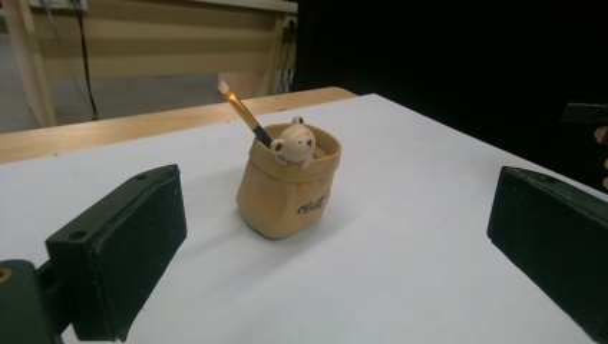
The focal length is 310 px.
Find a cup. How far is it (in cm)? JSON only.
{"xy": [287, 191], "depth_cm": 24.0}
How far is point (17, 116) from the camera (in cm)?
157.8
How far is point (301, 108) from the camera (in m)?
0.54
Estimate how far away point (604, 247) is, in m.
0.06
